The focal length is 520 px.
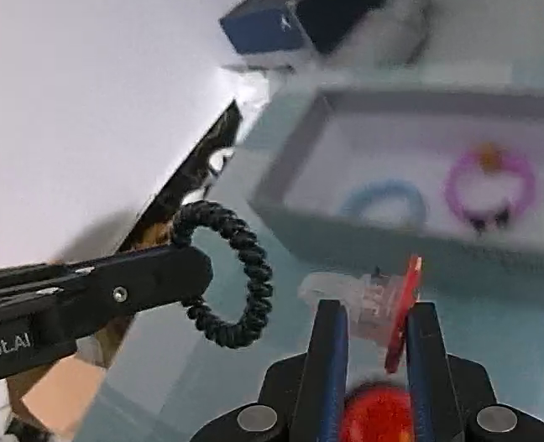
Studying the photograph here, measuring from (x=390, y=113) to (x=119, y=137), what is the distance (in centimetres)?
86.7

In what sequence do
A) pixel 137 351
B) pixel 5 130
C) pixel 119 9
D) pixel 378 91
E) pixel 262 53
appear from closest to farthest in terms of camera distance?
pixel 378 91 < pixel 137 351 < pixel 5 130 < pixel 119 9 < pixel 262 53

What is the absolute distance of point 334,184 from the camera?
1.169ft

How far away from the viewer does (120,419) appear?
33.4 cm

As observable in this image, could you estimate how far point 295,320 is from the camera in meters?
0.312

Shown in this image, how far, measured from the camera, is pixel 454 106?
0.926 feet

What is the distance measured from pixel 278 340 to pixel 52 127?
835 mm

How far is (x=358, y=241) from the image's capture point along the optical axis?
0.886ft

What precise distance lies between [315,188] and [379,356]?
0.123 meters

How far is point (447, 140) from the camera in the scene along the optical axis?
308mm

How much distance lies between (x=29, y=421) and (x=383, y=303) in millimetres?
860

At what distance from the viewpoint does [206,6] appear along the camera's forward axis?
114.0cm

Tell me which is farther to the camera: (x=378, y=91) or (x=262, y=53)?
(x=262, y=53)

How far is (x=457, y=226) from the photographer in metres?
0.287

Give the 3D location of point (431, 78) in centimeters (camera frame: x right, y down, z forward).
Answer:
(12.2, -11.1, 37.8)

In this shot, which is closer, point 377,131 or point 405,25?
point 377,131

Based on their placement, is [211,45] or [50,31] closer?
[50,31]

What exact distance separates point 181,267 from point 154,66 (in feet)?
3.279

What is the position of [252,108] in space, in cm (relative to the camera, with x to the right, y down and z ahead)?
(-4.8, -25.3, 115.9)

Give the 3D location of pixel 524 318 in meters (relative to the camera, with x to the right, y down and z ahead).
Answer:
(0.125, 0.051, 0.236)

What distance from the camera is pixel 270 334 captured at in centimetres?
31.7

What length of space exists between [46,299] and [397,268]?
0.642 feet

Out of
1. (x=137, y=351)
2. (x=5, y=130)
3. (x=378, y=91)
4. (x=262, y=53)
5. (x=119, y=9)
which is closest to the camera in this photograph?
(x=378, y=91)
